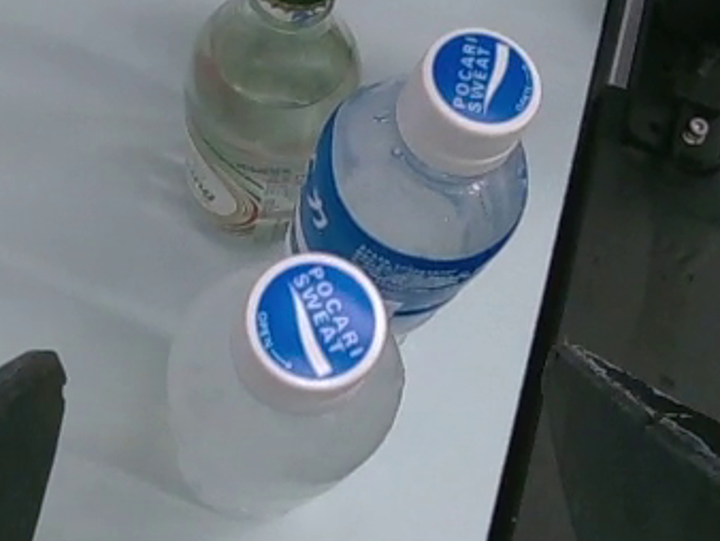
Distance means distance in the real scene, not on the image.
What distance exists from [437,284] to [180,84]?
0.226 meters

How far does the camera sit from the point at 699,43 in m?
0.458

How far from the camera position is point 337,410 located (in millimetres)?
192

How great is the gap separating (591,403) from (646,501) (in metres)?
0.023

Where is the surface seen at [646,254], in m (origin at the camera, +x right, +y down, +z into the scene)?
(0.144, -0.008, 0.427)

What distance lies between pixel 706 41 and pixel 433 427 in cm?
25.8

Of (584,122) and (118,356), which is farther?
(584,122)

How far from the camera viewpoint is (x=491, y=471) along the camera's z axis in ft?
1.238

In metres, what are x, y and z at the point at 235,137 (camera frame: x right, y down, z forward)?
(-0.044, -0.047, 0.290)

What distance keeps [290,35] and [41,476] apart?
16.2 cm

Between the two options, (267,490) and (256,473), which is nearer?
(256,473)

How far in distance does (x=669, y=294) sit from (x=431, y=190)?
0.812 feet

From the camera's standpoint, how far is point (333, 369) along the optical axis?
0.167m

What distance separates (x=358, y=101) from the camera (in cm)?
23.6

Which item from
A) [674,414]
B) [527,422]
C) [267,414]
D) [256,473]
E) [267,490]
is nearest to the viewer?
[674,414]

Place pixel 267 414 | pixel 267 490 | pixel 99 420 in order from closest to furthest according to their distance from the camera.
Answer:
pixel 267 414 < pixel 267 490 < pixel 99 420

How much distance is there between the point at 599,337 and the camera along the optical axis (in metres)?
0.406

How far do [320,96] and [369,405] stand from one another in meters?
0.118

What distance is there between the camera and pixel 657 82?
456 millimetres

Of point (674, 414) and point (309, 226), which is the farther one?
point (309, 226)

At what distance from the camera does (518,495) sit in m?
0.375

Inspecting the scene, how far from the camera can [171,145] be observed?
1.310 feet

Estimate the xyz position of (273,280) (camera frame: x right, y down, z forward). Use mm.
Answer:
(-18, 2, 170)
